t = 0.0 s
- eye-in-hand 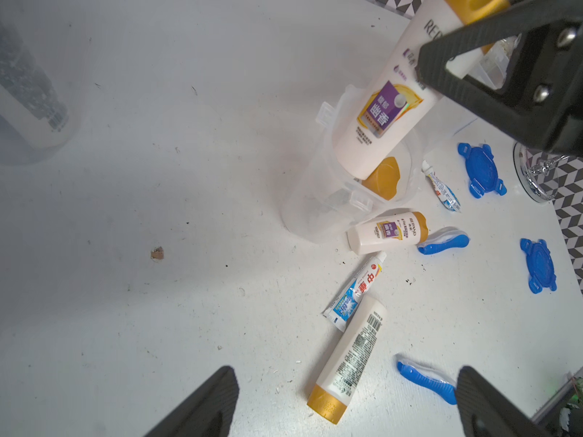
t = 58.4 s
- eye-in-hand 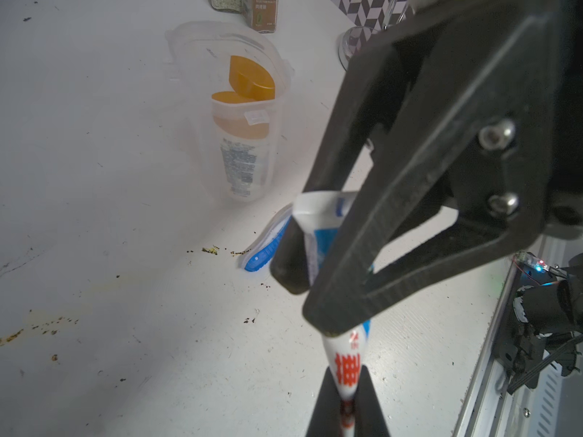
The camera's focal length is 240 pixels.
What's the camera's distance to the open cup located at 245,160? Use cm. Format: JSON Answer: {"answer_cm": 23.6}
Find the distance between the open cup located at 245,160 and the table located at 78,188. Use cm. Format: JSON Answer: {"answer_cm": 16.9}
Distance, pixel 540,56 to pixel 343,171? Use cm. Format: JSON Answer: {"answer_cm": 5.2}
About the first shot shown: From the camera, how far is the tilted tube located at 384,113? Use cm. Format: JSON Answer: {"answer_cm": 14.7}
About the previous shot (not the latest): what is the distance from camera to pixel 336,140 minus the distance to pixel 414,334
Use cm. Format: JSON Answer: {"answer_cm": -12.2}
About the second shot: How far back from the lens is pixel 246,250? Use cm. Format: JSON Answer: {"answer_cm": 28.1}
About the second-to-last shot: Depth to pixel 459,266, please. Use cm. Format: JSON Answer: {"answer_cm": 34.4}
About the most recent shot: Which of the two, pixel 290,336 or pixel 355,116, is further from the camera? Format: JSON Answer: {"answer": "pixel 290,336"}
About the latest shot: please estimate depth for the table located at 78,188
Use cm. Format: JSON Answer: {"answer_cm": 28.1}
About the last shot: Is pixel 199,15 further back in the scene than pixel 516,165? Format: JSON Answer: {"answer": true}
